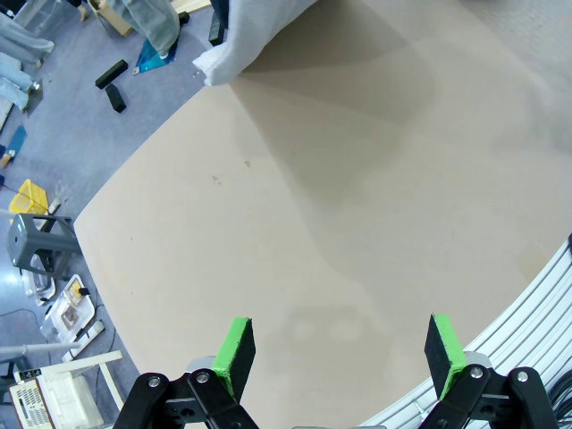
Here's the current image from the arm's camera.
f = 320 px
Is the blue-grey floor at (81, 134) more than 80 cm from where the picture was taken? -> Yes.
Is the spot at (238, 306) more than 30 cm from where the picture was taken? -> Yes.
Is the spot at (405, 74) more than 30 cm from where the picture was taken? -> Yes.
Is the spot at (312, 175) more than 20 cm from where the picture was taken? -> Yes.
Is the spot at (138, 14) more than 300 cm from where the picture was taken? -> No.
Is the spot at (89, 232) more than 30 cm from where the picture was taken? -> Yes.
